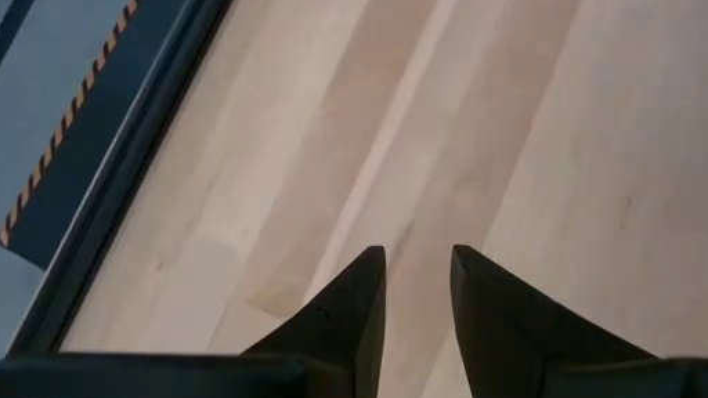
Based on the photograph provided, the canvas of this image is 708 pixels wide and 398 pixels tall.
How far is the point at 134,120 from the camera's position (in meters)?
0.333

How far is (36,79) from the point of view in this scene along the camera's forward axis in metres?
1.412

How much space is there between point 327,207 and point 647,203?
21.1 cm

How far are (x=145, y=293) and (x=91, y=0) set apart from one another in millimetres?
1458

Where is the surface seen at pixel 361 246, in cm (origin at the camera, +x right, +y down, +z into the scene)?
(0.6, 3.2, 30.7)

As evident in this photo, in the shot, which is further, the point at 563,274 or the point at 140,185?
the point at 140,185

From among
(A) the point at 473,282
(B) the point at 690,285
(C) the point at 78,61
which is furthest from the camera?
(C) the point at 78,61

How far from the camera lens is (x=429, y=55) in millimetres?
316

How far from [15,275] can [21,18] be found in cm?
82.3

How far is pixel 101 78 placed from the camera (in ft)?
1.148

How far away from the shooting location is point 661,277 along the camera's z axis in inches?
10.71

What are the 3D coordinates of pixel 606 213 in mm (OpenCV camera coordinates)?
(164, 9, 283)

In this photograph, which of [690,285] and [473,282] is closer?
[473,282]

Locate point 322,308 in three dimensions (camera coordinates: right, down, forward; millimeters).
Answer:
(-5, 18, 74)

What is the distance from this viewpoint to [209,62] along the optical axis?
343mm

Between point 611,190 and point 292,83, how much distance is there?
9.17 inches

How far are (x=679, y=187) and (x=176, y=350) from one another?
0.354 metres

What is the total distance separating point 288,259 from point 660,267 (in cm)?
24.2

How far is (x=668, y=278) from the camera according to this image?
27.1 cm

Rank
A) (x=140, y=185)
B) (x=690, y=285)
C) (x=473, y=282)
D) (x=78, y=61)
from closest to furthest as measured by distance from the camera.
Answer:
(x=473, y=282), (x=690, y=285), (x=140, y=185), (x=78, y=61)

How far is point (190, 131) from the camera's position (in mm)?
339

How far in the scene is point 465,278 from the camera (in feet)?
0.308
